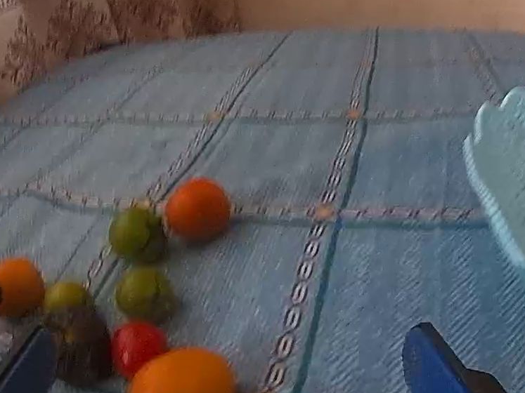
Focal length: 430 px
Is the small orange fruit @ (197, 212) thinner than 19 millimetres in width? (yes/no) No.
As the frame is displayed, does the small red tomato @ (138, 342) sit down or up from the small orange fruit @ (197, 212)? Down.
